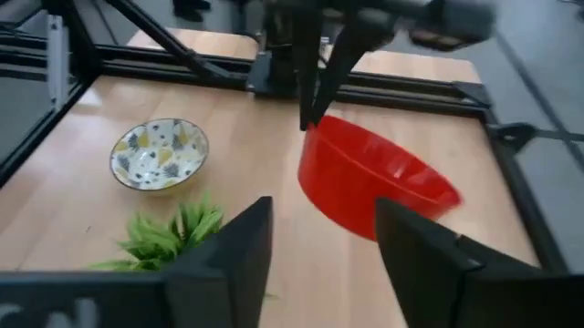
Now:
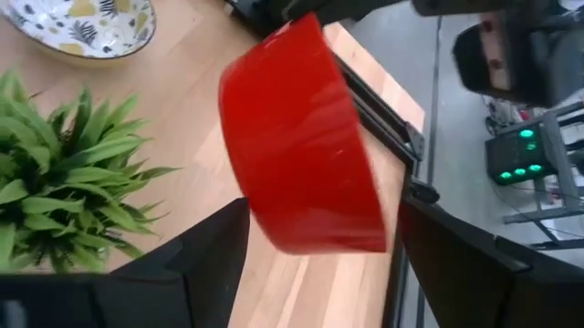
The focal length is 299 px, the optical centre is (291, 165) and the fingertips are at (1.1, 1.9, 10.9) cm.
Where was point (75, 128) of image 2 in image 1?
[184, 226]
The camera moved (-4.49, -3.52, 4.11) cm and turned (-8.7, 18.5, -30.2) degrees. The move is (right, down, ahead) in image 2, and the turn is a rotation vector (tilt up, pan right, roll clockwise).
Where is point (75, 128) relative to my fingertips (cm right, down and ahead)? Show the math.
Match in image 1: (184, 226)
Lens distortion: small
Corrected for the turn = (184, 226) rotated by (8.7, -18.5, 30.2) degrees = (53, 87)
Disparity in y = 87 − 128 = -41 px
Pixels from centre = 87 − 165 = -78 px
Depth = (focal length × move down − pixels from centre × move ahead) / disparity = (299 × (-3.52) − (-78) × 4.11) / (-41) = (-1052.48 − (-320.58)) / (-41) = -731.9 / (-41) = 17.9 cm
Right of the camera = (x − centre x) × depth / focal length = (75 − 291) × 17.9 / 299 = -12.9 cm
Down from the camera = (y − centre y) × depth / focal length = (128 − 165) × 17.9 / 299 = -2.2 cm
Offset = (right, down, depth) − fingertips = (-12.9, -2.2, 17.9) − (1.1, 1.9, 10.9) = (-14.0, -4.1, 7.0) cm
Between the fingers? no
